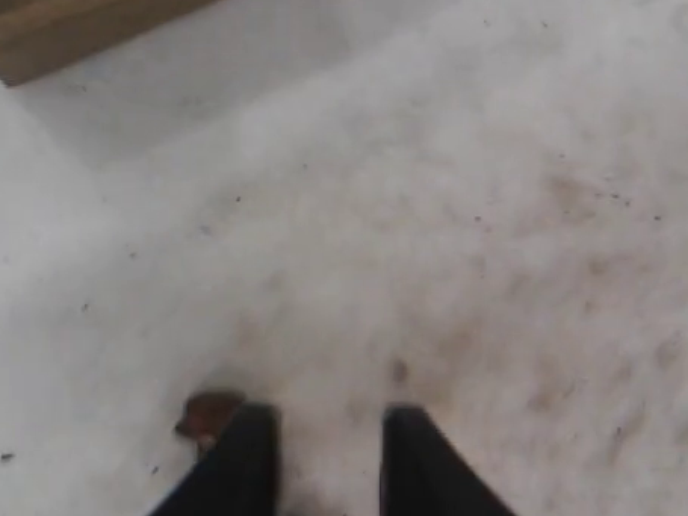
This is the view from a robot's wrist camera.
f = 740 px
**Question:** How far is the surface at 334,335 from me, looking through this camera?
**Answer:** 19.0 centimetres

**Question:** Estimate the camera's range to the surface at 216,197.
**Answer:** 18.1 centimetres

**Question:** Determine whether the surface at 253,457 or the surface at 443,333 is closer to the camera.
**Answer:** The surface at 253,457

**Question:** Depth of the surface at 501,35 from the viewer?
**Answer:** 20.6 centimetres

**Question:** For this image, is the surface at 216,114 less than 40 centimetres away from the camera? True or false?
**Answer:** True

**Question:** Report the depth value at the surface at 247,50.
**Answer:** 18.4 centimetres

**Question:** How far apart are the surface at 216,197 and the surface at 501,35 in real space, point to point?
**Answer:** 9.1 centimetres

